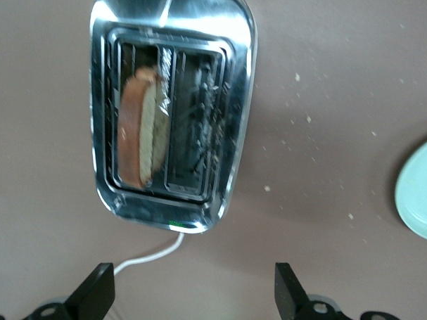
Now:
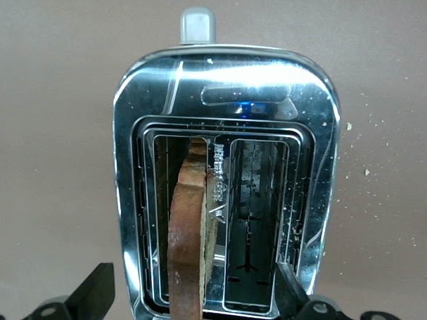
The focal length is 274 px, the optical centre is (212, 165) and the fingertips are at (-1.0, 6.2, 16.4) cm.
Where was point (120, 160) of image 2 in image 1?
[94, 58]
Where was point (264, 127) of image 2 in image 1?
[200, 40]
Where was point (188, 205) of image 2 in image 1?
[137, 85]
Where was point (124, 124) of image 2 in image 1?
[99, 29]
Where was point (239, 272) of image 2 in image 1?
[184, 173]
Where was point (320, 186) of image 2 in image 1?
[237, 90]
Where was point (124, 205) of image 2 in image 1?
[95, 94]
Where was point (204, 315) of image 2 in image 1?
[151, 194]
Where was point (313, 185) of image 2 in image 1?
[232, 88]
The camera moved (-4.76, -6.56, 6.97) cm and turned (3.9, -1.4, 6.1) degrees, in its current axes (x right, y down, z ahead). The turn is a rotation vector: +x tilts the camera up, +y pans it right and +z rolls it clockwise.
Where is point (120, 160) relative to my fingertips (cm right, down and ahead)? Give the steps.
In image 1: (94, 58)
Lens distortion: small
Without the rotation = (94, 58) rotated by (-3.9, 1.4, -6.1) degrees = (95, 92)
Disparity in y = 92 - 160 = -68 px
Pixels from centre = 92 - 165 = -73 px
Depth = (focal length * move down - pixels from centre * move ahead) / disparity = (274 * (-6.56) - (-73) * 6.97) / (-68) = (-1797.44 - (-508.81)) / (-68) = -1288.63 / (-68) = 19.0 cm
Right of the camera = (x - centre x) * depth / focal length = (120 - 212) * 19.0 / 274 = -6.4 cm
Down from the camera = (y - centre y) * depth / focal length = (160 - 165) * 19.0 / 274 = -0.3 cm
From the fingertips = (right, down, depth) - fingertips = (-6.4, -0.3, 19.0) - (-1.0, 6.2, 16.4) = (-5.4, -6.5, 2.6) cm
Between the fingers? no
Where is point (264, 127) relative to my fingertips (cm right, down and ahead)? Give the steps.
In image 1: (200, 40)
Lens distortion: small
Without the rotation = (200, 40) rotated by (-3.9, 1.4, -6.1) degrees = (195, 64)
Disparity in x = 195 - 264 = -69 px
Pixels from centre = 195 - 212 = -17 px
Depth = (focal length * move right - pixels from centre * move ahead) / disparity = (274 * (-4.76) - (-17) * 6.97) / (-69) = (-1304.24 - (-118.49)) / (-69) = -1185.75 / (-69) = 17.2 cm
Right of the camera = (x - centre x) * depth / focal length = (264 - 212) * 17.2 / 274 = 3.3 cm
Down from the camera = (y - centre y) * depth / focal length = (127 - 165) * 17.2 / 274 = -2.4 cm
From the fingertips = (right, down, depth) - fingertips = (3.3, -2.4, 17.2) - (-1.0, 6.2, 16.4) = (4.3, -8.6, 0.8) cm
Between the fingers? no
